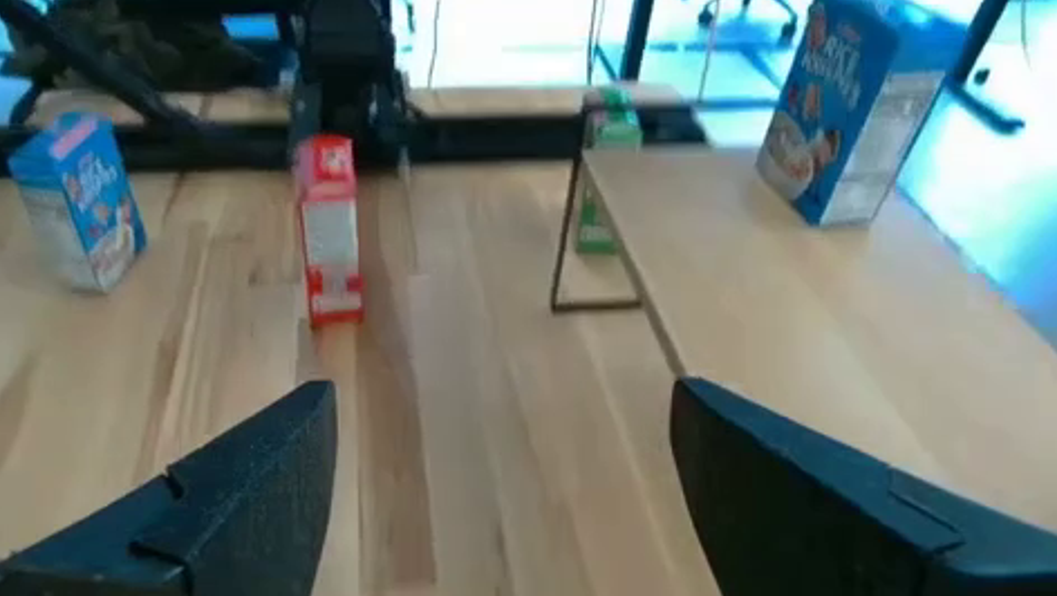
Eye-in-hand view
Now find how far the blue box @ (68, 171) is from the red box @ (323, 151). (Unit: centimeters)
18.8 cm

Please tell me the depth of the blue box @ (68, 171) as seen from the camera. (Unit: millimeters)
528 mm

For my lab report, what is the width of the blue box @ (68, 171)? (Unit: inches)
3.1 in

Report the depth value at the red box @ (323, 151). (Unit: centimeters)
52.7 cm

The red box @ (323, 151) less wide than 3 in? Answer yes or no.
yes

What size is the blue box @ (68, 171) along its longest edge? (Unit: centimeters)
13.4 cm

